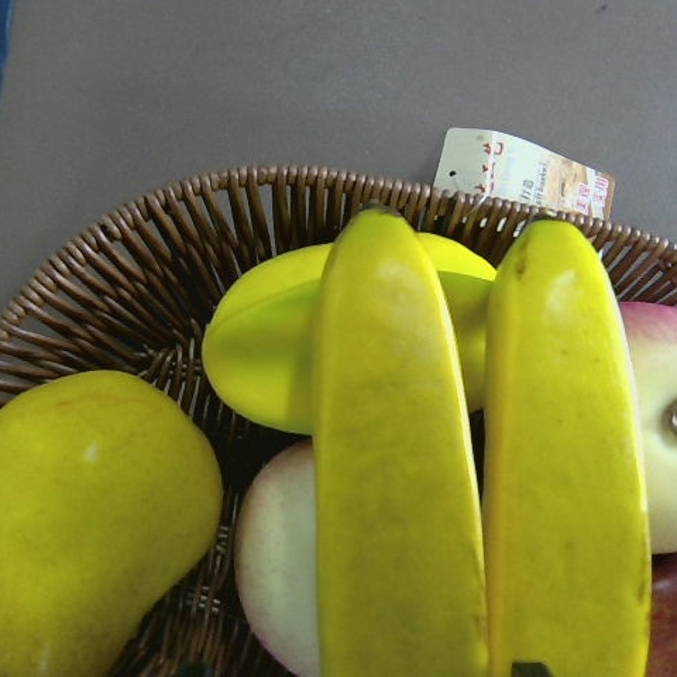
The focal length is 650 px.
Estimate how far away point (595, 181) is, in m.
0.27
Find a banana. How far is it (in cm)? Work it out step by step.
Location: (569, 564)
Edge pixels: (485, 449), (639, 449)
Size in the image = 639 − 485 = 154 px
Physical size ≈ 3.5 cm
Distance = focal length × physical size / size in the image = 650 × 3.5 / 154 = 14.8 cm
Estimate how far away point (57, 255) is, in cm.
21.4
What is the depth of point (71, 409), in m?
0.18
